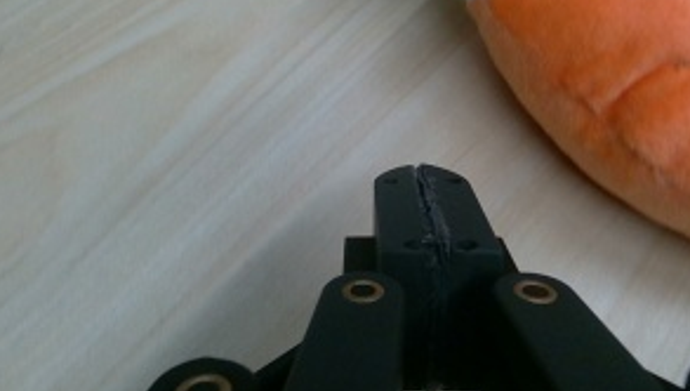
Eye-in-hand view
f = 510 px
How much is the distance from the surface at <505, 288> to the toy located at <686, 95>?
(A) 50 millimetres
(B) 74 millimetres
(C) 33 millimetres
B

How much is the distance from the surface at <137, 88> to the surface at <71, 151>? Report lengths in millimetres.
26 millimetres

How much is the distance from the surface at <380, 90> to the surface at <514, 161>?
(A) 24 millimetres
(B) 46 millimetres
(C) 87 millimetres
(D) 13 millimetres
B

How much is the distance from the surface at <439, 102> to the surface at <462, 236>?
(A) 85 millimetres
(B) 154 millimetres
A

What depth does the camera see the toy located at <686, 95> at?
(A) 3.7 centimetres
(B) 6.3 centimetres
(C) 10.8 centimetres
C

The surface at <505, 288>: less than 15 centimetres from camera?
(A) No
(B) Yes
B

